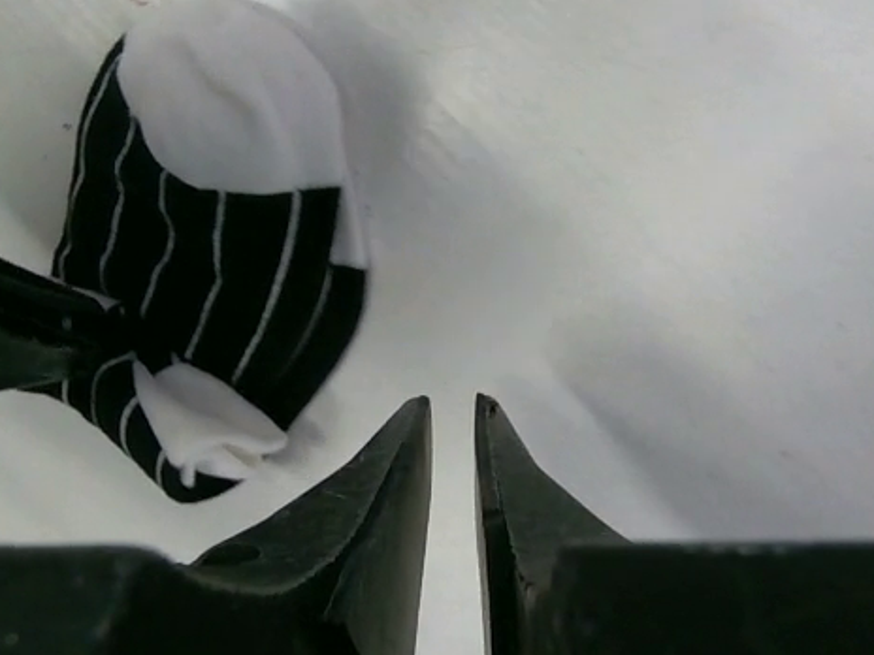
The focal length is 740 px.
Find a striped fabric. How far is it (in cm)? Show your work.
Pixel: (232, 288)
Edges: (67, 217), (319, 385)
Size in pixels = √((319 - 67)² + (385 - 217)²) = 303 px
True size ≈ 8.5 cm
Distance from the camera = focal length × true size / size in pixels = 740 × 8.5 / 303 = 20.8 cm
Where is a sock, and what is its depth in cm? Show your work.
Pixel: (217, 219)
Edges: (169, 495), (259, 6)
Size in pixels = √((259 - 169)² + (495 - 6)²) = 497 px
True size ≈ 12.2 cm
Distance from the camera = focal length × true size / size in pixels = 740 × 12.2 / 497 = 18.2 cm
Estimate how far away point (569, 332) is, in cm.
17.9
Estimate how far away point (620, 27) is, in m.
0.15
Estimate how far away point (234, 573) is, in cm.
6.8
